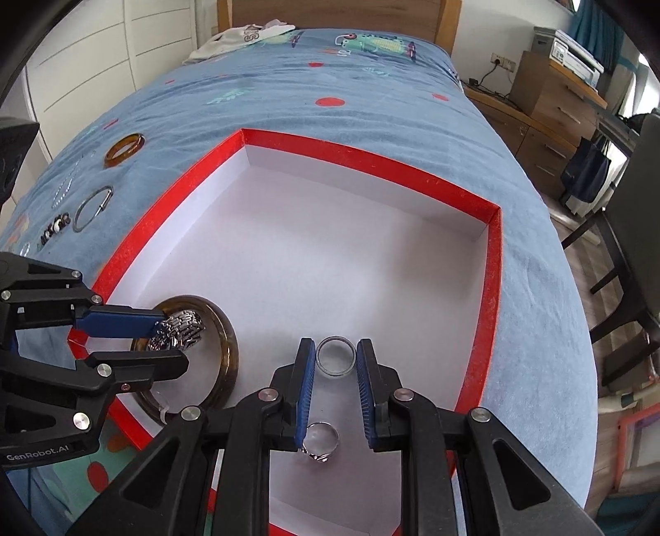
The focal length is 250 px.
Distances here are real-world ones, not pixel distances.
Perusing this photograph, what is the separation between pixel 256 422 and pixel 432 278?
12.3 centimetres

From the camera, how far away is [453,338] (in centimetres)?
12.3

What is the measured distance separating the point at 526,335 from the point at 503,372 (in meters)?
0.036

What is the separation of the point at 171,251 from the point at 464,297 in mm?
197

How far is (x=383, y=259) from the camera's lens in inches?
6.06

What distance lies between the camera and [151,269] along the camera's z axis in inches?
5.68

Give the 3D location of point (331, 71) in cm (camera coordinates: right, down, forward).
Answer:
(-1.1, -50.1, 45.7)

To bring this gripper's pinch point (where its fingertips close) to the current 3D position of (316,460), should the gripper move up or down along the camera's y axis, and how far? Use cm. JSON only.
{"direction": "down", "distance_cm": 4.6}

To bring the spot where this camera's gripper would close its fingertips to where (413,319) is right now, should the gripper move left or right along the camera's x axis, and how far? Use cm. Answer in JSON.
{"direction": "right", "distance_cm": 4.1}

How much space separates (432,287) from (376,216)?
0.208 feet

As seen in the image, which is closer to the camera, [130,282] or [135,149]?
[130,282]

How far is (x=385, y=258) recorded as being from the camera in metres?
0.154

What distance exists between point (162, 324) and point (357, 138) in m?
0.243

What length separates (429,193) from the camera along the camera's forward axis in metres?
0.153

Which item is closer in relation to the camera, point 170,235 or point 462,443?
point 462,443

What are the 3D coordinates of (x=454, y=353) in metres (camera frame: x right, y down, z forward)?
(0.062, 0.038, 0.119)

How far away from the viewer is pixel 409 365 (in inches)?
4.71

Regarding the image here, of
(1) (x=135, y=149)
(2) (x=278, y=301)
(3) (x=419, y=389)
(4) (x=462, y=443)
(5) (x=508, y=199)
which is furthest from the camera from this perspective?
(1) (x=135, y=149)

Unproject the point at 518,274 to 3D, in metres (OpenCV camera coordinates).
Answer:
(0.137, -0.005, 0.155)

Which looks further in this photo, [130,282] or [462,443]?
[130,282]

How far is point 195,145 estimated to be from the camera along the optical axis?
0.233m

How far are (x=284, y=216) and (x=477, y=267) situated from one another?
0.431 feet

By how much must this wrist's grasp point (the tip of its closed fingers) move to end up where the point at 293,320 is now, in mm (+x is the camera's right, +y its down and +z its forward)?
(-24, -16, 4)

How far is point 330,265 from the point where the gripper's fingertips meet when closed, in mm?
51

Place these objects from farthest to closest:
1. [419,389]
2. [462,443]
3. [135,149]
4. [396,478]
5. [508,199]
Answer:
1. [135,149]
2. [508,199]
3. [419,389]
4. [396,478]
5. [462,443]

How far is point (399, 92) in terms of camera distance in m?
0.391

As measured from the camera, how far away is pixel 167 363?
9.3 centimetres
